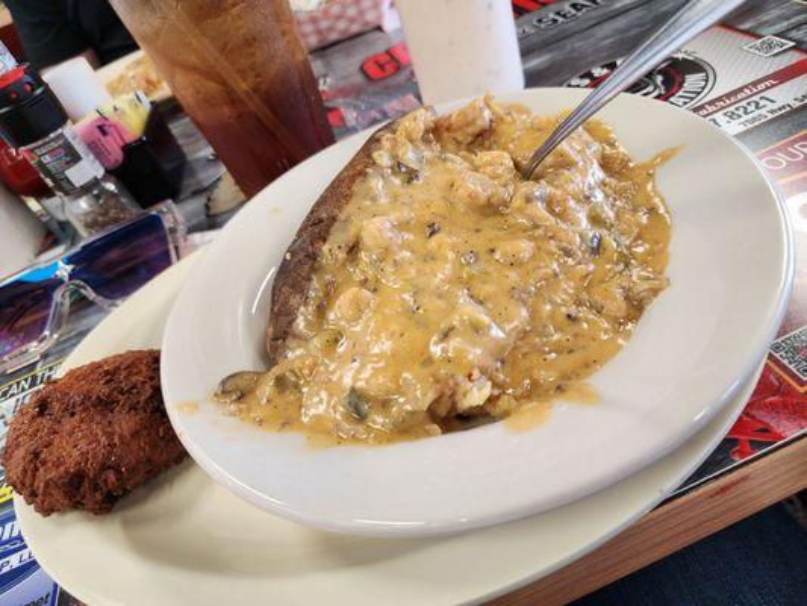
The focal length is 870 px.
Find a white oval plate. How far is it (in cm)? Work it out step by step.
Pixel: (498, 458)
Endpoints: (180, 435), (789, 276)
Size in pixels = √((789 − 180)² + (435 − 276)²) = 629 px
True size ≈ 21.9 cm
Depth = focal length × true size ÷ size in pixels = 870 × 21.9 ÷ 629 = 30.3 cm
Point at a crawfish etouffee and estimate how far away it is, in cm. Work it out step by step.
Pixel: (464, 279)
Endpoints: (246, 418), (657, 161)
Size in pixels = √((657 − 246)² + (418 − 161)²) = 485 px
True size ≈ 18.9 cm
Depth = focal length × true size ÷ size in pixels = 870 × 18.9 ÷ 485 = 33.9 cm
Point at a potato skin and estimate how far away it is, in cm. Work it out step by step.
Pixel: (312, 246)
Endpoints: (270, 361), (385, 124)
Size in pixels = √((385 − 270)² + (361 − 124)²) = 263 px
True size ≈ 11.5 cm
Depth = focal length × true size ÷ size in pixels = 870 × 11.5 ÷ 263 = 38.0 cm
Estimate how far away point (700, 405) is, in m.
0.276
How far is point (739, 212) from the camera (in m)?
0.323
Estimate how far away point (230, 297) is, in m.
0.396
